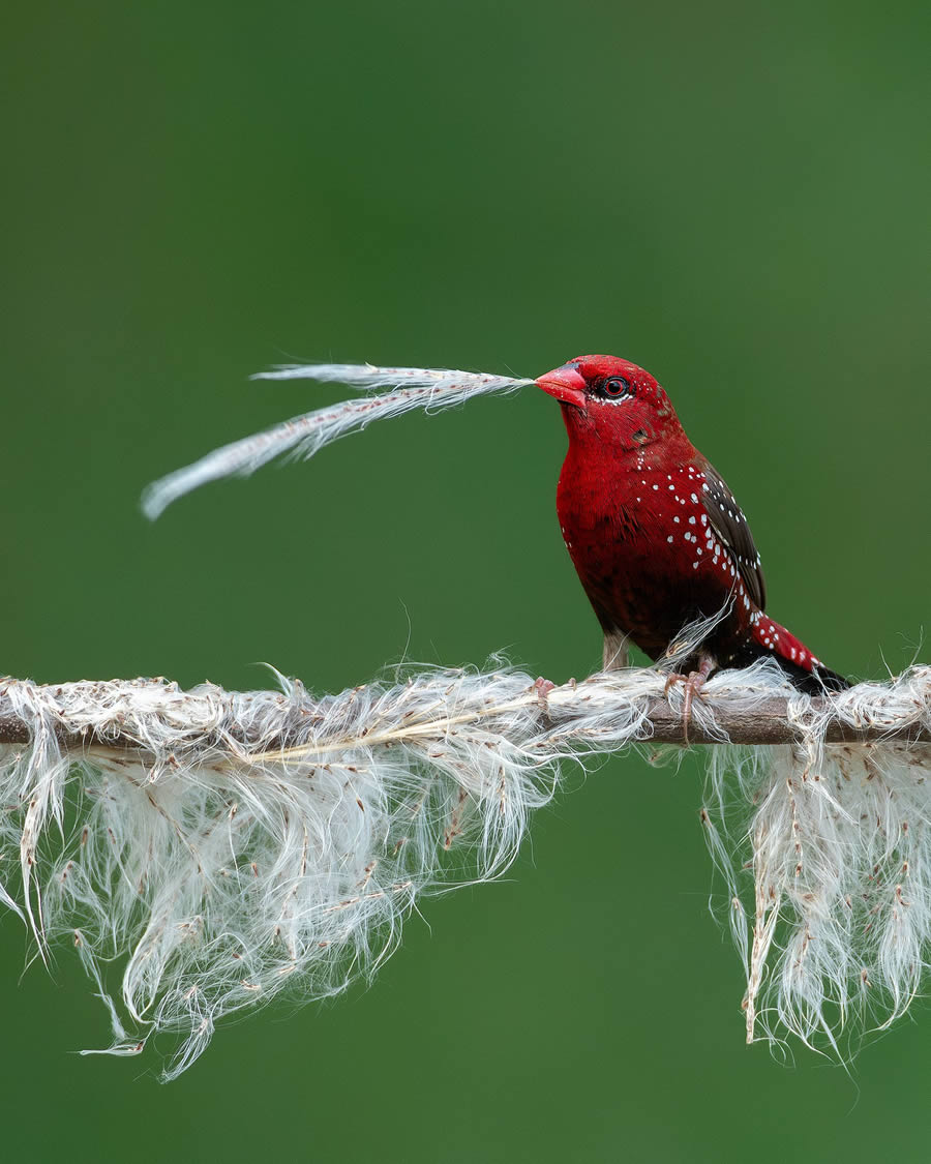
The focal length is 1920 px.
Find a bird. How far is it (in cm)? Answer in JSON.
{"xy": [661, 533], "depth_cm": 41.3}
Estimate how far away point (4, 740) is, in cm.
36.2
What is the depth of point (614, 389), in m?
0.41
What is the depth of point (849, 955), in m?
0.39
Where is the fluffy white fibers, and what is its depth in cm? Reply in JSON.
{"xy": [327, 417], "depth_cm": 36.4}
